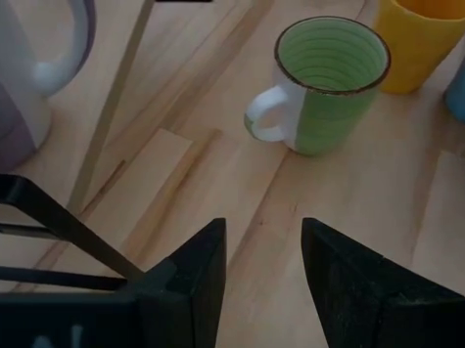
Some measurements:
[request] does the gripper need to shift right to line up with the white handle at x=55, y=73
Write 1 for yes and 0 for no.
[reply] 0
[request] Relative to the gripper, is the green mug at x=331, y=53 on the left? Write 1 for yes and 0 for no.
[reply] 0
[request] How much reach is still needed along the approach axis to get level with the green mug? (in centimeters) Number only.
[reply] 19.8
[request] Need depth of the white handle at x=55, y=73 from the camera. (in centimeters) Number only.
[reply] 13.1
[request] Please report the up or down distance, in the wrist camera image, between the gripper's pointing line and the green mug. (in centimeters)
[reply] up: 6.5
